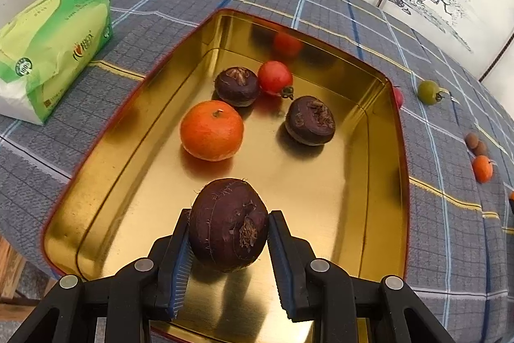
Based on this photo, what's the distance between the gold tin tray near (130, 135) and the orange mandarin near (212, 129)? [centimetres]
5.2
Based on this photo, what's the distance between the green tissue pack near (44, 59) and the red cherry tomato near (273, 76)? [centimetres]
18.7
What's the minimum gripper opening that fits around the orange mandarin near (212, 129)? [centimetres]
4.1
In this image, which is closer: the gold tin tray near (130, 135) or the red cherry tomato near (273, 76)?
gold tin tray
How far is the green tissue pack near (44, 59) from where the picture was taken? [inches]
5.9
